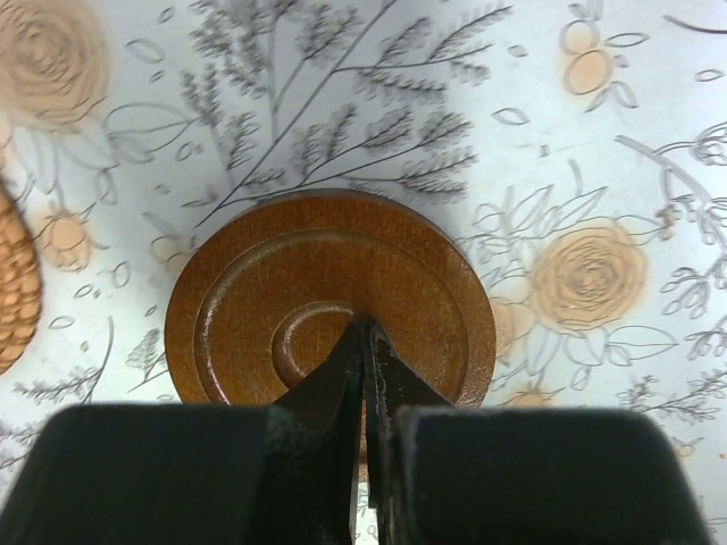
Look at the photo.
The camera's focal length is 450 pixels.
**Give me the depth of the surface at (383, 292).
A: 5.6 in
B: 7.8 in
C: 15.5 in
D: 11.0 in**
A

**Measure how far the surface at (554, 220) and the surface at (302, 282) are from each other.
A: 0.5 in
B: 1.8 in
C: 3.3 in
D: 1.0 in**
C

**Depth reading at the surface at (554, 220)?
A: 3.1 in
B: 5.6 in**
B

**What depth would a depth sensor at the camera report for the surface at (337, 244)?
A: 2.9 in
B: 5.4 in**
B

